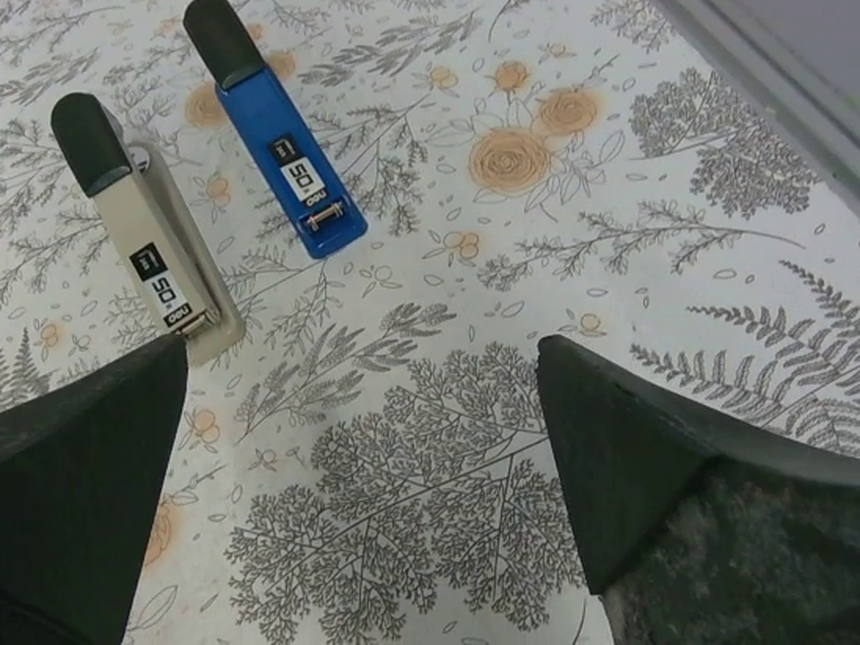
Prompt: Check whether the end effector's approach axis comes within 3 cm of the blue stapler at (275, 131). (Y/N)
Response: N

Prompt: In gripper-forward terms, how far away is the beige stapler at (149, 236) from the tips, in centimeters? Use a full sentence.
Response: The axial distance from the jaws to the beige stapler at (149, 236) is 11.0 cm.

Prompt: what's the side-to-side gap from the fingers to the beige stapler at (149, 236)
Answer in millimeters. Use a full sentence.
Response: Centering the tool tip on the beige stapler at (149, 236) calls for a sideways translation of 97 mm left.

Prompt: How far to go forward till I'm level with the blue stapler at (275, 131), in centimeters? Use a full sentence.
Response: Moving straight along its axis, the tool tip reaches the level of the blue stapler at (275, 131) after 15.7 cm.

